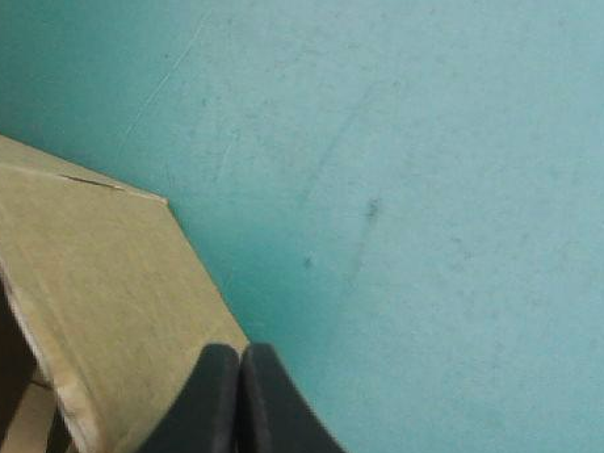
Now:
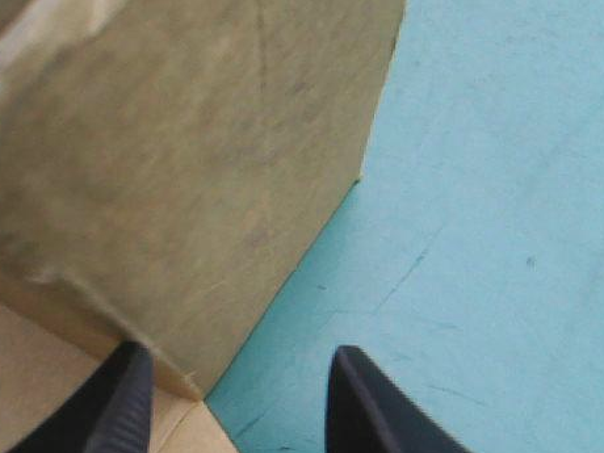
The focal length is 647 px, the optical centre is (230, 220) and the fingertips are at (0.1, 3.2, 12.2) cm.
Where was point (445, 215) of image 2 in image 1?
[243, 239]
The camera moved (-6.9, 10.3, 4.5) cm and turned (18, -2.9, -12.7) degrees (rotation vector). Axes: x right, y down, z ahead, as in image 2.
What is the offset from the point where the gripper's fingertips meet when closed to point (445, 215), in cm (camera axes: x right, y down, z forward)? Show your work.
In image 1: (243, 239)
Lens distortion: small
Corrected for the turn = (243, 239) rotated by (-18, 2.9, 12.7) degrees = (249, 456)
Shift in y = 456 - 215 = 241 px
Pixels from centre = 456 - 220 = 236 px
Depth = (focal length × move down - pixels from centre × move ahead) / shift = (647 × 10.3 - 236 × 4.5) / 241 = (6664.1 - 1062) / 241 = 5602.1 / 241 = 23.2 cm
Right of the camera = (x - centre x) × depth / focal length = (445 - 230) × 23.2 / 647 = 7.7 cm
Down from the camera = (y - centre y) × depth / focal length = (215 - 220) × 23.2 / 647 = -0.2 cm
From the fingertips = (right, down, depth) - fingertips = (7.7, -0.2, 23.2) - (0.1, 3.2, 12.2) = (7.6, -3.4, 11.0) cm
If I closed now, would that point be between the fingertips? no
